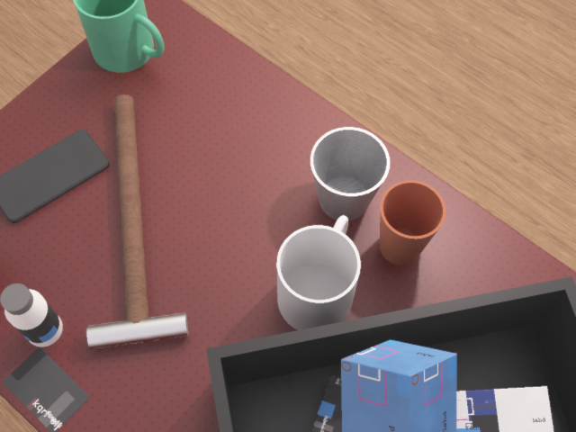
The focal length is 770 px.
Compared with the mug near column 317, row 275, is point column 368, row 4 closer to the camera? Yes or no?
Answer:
no
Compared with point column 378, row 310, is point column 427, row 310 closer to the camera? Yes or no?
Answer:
yes
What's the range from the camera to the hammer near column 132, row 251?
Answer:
approx. 90.4 cm
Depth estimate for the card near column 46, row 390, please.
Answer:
approx. 85.7 cm
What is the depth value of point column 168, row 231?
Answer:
approx. 94.3 cm
